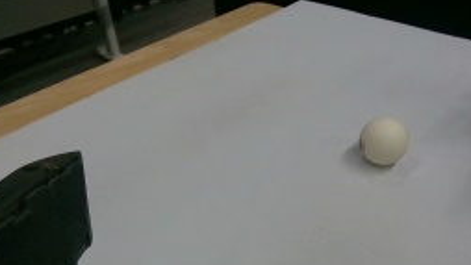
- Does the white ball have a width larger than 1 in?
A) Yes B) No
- A) Yes
